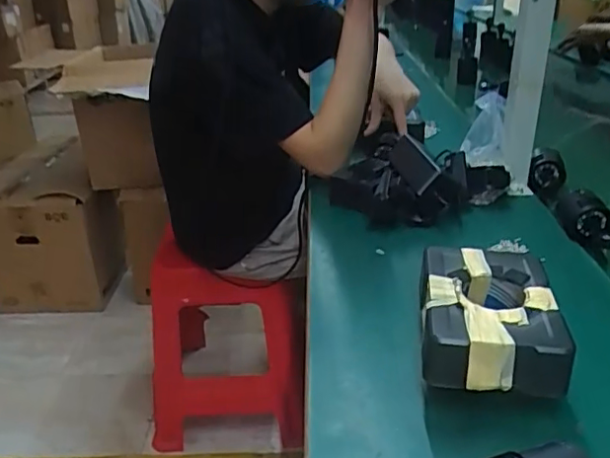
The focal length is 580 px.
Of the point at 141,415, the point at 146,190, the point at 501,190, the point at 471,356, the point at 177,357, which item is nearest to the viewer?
the point at 471,356

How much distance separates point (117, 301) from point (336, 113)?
1506mm

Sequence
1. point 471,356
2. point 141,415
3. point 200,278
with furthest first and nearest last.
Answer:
1. point 141,415
2. point 200,278
3. point 471,356

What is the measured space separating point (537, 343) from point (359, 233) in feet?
1.285

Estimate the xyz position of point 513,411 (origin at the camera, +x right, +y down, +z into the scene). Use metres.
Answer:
(0.168, 0.147, 0.465)

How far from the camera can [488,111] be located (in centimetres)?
89.4

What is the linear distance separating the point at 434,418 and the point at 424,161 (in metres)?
0.459

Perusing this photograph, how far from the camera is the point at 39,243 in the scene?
1.980 meters

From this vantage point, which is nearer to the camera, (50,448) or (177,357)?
(177,357)

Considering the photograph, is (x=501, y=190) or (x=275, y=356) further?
(x=275, y=356)

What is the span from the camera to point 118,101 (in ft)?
5.760

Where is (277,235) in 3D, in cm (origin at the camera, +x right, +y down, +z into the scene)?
(-5.5, 1.3, 115.9)

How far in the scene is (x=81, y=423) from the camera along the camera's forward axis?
1.635 metres

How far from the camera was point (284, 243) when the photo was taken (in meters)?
1.166

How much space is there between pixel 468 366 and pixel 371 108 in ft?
2.047

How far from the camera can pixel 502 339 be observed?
1.501 feet

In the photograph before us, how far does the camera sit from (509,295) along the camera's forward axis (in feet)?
1.798

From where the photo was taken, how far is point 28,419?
1678 millimetres

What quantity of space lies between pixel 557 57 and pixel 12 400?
7.010 feet

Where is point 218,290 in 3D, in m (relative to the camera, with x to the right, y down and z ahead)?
(-0.191, 0.136, 1.274)

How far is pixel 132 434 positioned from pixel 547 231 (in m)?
1.198

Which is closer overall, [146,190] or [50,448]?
[50,448]

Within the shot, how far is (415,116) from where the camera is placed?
1.183 m
